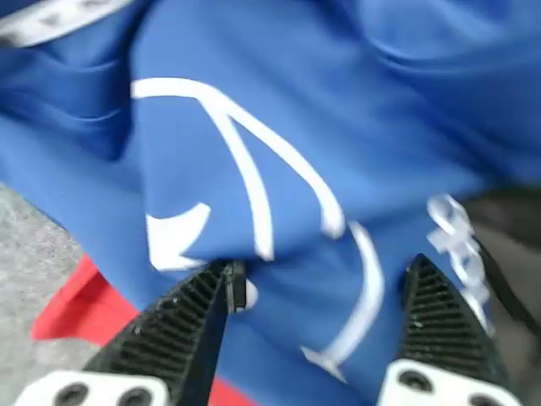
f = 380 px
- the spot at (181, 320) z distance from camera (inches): 3.8
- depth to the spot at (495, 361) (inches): 3.1
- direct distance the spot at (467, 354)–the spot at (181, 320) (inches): 2.6
